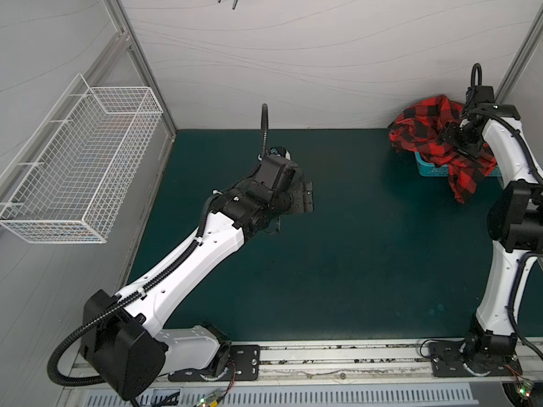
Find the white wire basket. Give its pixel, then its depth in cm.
(57, 184), 67.5 cm
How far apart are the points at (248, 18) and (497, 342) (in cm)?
98.9
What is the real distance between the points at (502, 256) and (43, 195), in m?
0.885
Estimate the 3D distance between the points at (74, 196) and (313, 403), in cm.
66.6
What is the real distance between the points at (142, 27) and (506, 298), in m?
1.160
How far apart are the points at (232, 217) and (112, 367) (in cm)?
23.7
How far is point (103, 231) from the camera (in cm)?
59.7
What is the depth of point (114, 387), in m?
0.410
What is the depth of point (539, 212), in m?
0.599
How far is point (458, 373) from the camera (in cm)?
74.2
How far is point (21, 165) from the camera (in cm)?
62.1
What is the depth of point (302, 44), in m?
0.986
